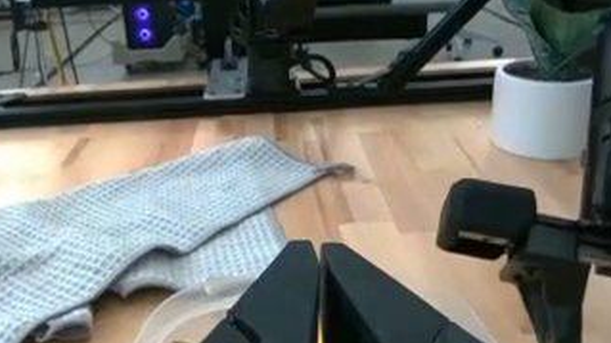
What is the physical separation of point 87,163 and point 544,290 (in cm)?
47.6

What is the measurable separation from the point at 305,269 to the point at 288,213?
43.1cm

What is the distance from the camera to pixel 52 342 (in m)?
0.367

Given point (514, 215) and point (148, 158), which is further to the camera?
point (148, 158)

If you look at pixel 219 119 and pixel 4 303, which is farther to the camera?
pixel 219 119

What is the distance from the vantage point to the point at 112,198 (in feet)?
1.737

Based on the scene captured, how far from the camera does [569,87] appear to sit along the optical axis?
0.587 m

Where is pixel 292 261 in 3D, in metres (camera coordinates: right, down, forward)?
(-0.002, 0.014, 0.096)

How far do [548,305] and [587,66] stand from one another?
1.353 feet

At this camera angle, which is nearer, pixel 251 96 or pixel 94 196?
pixel 94 196

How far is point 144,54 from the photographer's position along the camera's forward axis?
3451mm

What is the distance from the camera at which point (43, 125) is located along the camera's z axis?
0.743 meters

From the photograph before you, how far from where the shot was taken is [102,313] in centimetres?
39.4

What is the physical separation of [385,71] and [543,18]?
0.800 ft

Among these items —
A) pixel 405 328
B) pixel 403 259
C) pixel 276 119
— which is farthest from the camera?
pixel 276 119

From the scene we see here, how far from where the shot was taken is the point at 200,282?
0.413 meters

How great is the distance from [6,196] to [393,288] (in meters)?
0.558

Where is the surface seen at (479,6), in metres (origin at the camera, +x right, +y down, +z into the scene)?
(0.197, -0.188, 0.719)

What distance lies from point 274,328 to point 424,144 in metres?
0.598

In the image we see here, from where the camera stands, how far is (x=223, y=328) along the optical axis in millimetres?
72

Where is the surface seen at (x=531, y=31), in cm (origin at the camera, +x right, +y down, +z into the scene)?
(21.7, -13.5, 61.2)

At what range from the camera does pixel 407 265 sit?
44.6 cm

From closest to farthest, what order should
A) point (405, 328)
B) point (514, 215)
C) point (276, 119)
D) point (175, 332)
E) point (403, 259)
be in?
point (405, 328), point (514, 215), point (175, 332), point (403, 259), point (276, 119)
